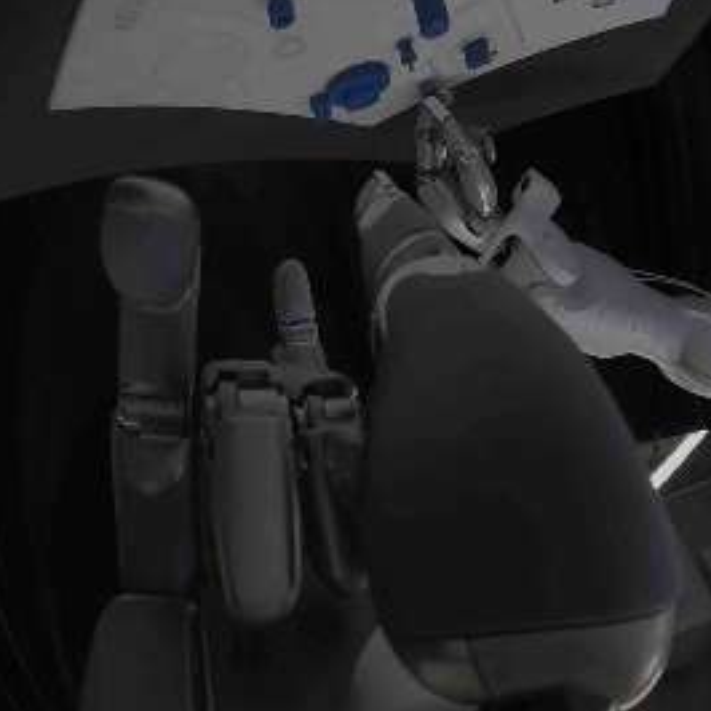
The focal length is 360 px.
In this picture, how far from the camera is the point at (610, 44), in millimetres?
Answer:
Approximately 301 mm
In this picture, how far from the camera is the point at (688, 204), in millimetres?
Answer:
Approximately 944 mm
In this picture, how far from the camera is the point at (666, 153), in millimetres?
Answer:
Approximately 945 mm
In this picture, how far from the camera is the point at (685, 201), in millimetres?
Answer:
Approximately 948 mm
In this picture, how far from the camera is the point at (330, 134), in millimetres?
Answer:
Approximately 459 mm
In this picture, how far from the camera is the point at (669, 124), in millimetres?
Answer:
Approximately 912 mm
